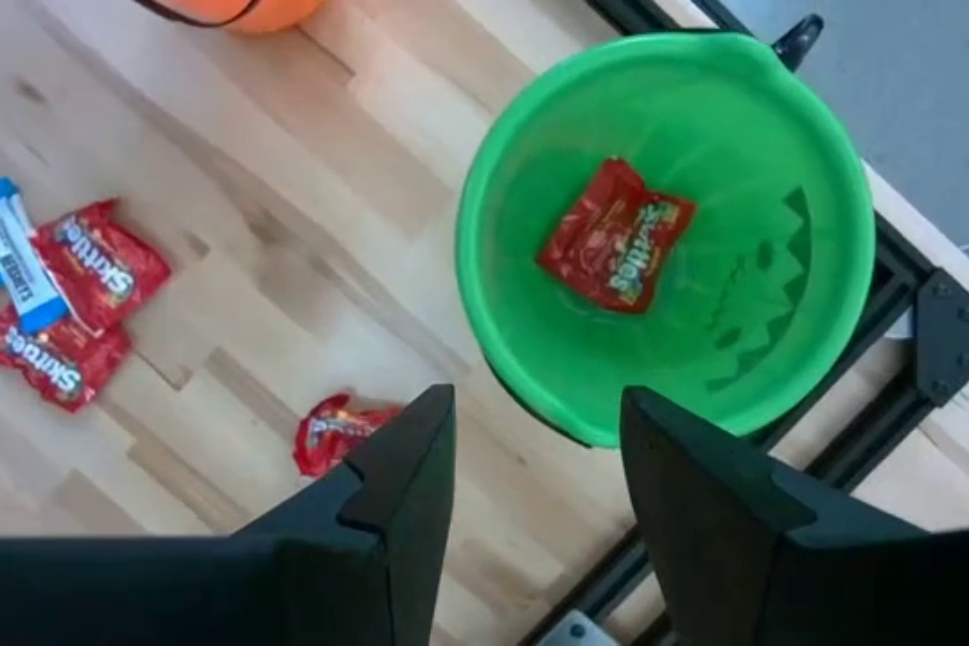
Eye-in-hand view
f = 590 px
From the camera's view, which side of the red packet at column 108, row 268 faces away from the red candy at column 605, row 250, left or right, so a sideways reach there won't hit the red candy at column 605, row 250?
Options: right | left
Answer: left
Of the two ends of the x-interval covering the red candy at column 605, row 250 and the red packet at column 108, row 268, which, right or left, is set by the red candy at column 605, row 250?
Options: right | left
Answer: right
